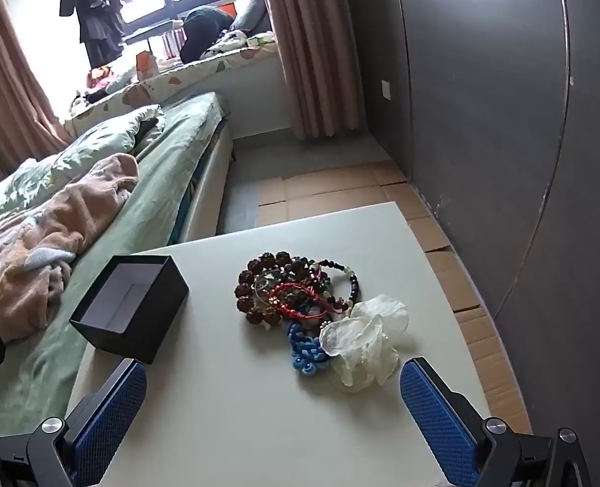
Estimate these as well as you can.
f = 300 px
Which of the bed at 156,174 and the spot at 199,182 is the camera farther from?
spot at 199,182
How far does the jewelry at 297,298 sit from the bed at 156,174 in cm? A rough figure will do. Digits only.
60
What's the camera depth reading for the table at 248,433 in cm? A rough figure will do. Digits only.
22
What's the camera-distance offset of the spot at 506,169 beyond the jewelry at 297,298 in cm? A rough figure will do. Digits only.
27
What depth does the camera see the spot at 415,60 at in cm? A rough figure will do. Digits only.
87
